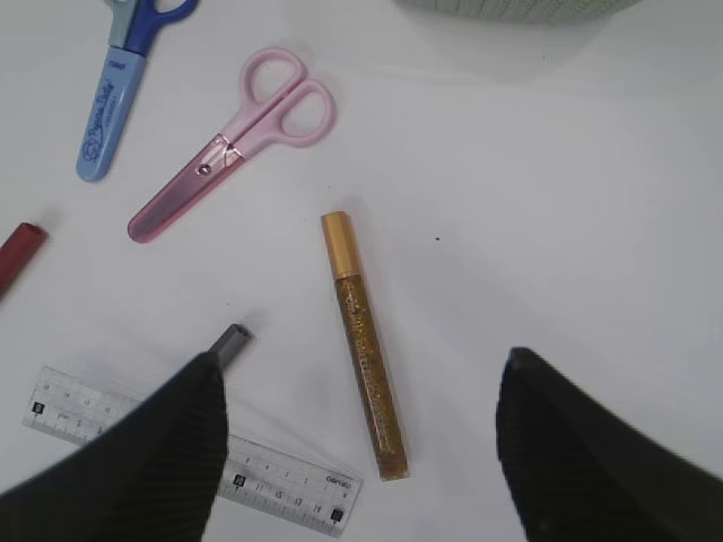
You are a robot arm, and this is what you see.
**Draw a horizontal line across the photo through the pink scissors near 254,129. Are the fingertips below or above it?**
Below

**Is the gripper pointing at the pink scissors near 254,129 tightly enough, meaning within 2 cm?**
No

